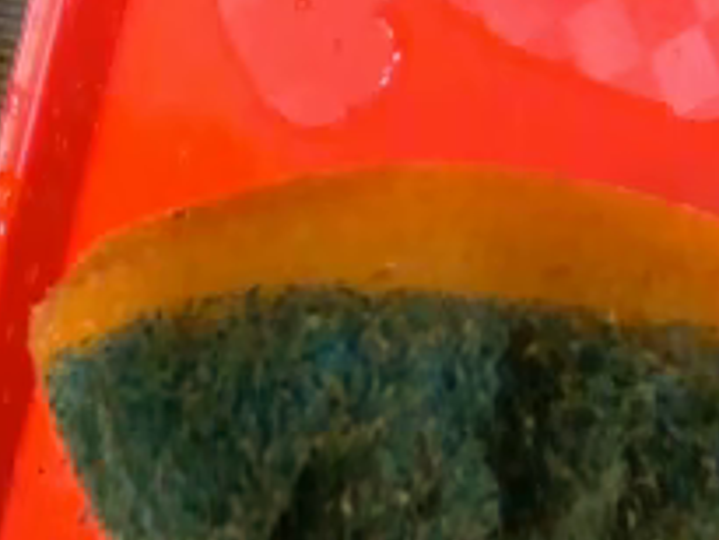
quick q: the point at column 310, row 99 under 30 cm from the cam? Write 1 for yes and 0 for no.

1

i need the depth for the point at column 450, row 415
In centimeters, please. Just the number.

7.3

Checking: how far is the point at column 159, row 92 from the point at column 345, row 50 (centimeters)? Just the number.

2.9

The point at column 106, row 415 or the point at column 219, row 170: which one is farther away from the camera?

point at column 219, row 170

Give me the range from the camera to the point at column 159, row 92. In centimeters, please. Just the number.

17.6

